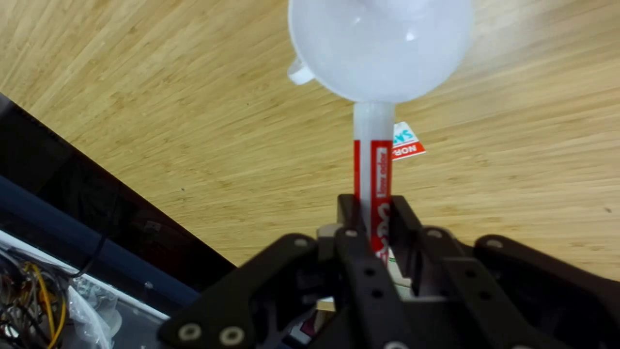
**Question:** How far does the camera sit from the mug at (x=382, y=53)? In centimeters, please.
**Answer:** 13.6 cm.

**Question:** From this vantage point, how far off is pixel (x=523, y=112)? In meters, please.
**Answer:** 0.244 m.

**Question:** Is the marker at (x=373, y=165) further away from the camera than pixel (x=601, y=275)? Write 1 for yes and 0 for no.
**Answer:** 0

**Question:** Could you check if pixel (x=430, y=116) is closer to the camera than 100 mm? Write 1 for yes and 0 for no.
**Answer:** 0

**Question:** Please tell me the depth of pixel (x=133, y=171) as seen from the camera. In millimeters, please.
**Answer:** 528 mm.

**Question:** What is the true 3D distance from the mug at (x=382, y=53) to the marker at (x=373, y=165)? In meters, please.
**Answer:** 0.046 m.

